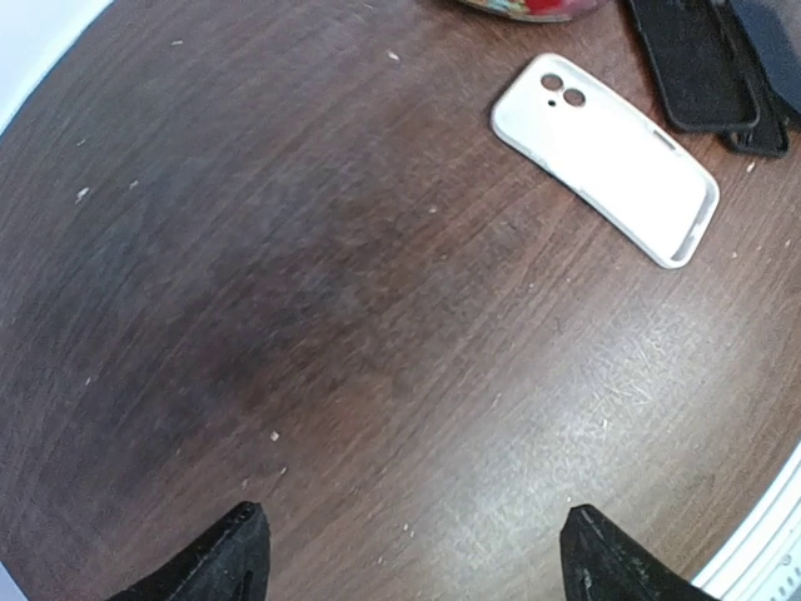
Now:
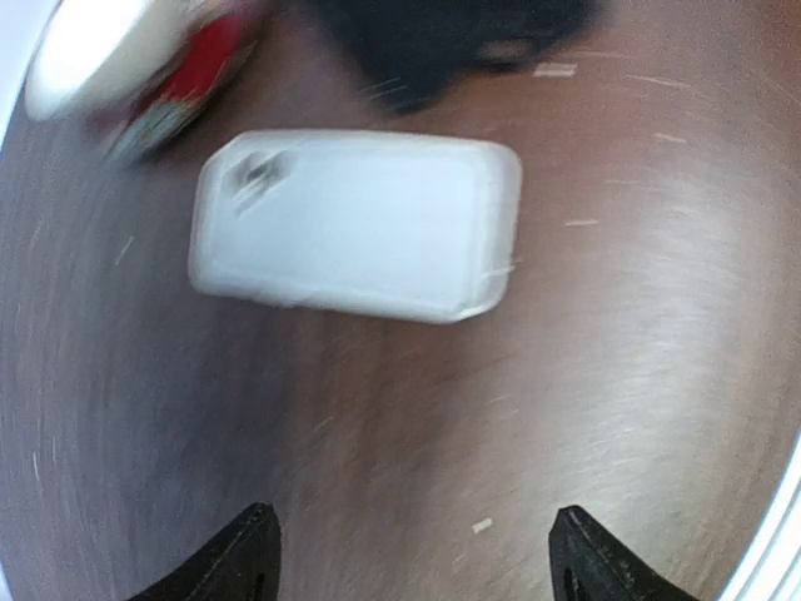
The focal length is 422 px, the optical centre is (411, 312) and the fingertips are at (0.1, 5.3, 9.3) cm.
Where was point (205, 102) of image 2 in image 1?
[536, 20]
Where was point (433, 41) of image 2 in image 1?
[702, 101]
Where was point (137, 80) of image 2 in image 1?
out of view
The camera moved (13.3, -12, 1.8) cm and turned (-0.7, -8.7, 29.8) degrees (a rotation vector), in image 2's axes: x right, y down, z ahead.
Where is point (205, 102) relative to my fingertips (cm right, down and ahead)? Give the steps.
Match in image 1: (536, 20)
Lens distortion: too large to triangulate
Depth by eye: about 21.1 cm
Right of the camera: about -12.3 cm
Down from the camera: about -12.6 cm
From the fingertips = (right, down, depth) - fingertips = (-12.3, -12.6, 21.1) - (0.1, 5.3, 9.3) = (-12.4, -17.9, 11.8) cm
Is that point where the fingertips would close? no
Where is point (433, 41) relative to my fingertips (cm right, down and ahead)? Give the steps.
Match in image 1: (702, 101)
Lens distortion: too large to triangulate
Depth by eye: about 17.5 cm
Right of the camera: about 1.1 cm
Down from the camera: about -13.1 cm
From the fingertips = (right, down, depth) - fingertips = (1.1, -13.1, 17.5) - (0.1, 5.3, 9.3) = (1.0, -18.4, 8.2) cm
Is that point where the fingertips would close? no
